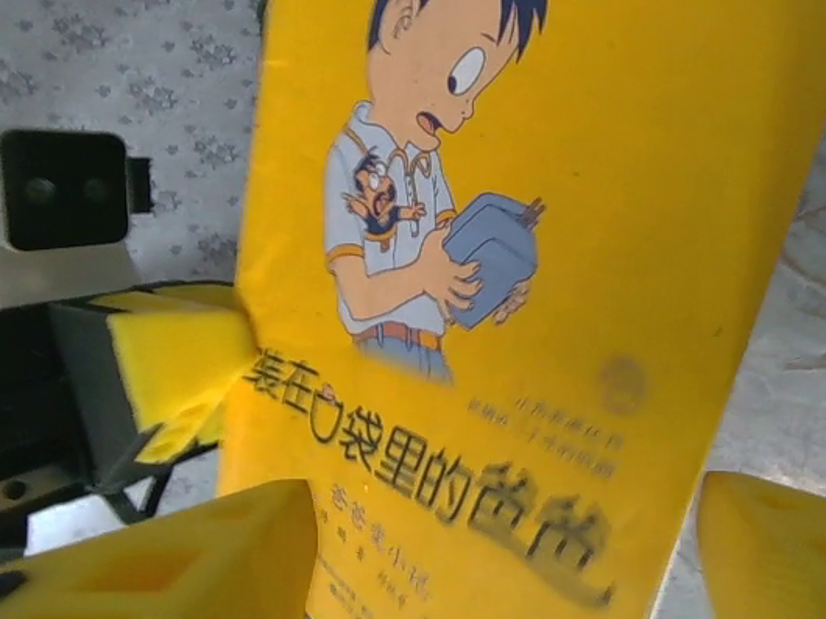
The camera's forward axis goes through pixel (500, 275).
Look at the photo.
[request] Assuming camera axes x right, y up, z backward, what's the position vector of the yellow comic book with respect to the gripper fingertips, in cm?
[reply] (0.7, 6.6, -2.2)
